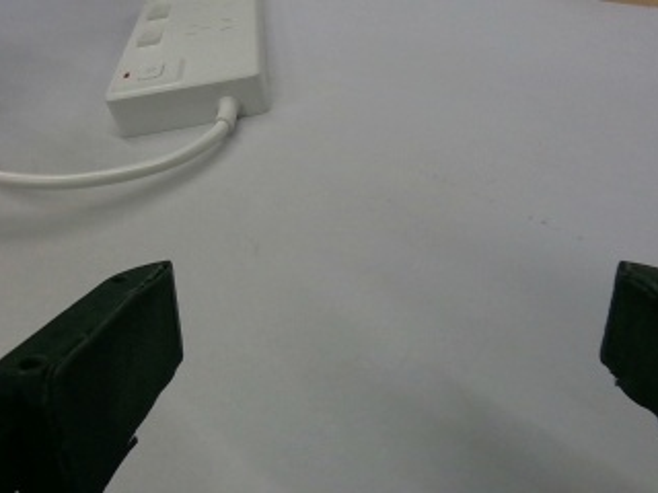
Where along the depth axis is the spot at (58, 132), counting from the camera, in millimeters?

The z-distance from the camera to the spot at (58, 132) is 275 mm.

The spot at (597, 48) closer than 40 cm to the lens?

Yes

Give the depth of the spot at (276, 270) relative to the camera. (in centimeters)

From the lens, the spot at (276, 270) is about 17.9 cm away.

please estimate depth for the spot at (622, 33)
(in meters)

Looking through the camera, the spot at (622, 33) is about 0.273 m away.

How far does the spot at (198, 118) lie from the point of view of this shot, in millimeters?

Along the camera's viewing axis, the spot at (198, 118) is 255 mm out.

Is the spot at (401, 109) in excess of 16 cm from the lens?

Yes

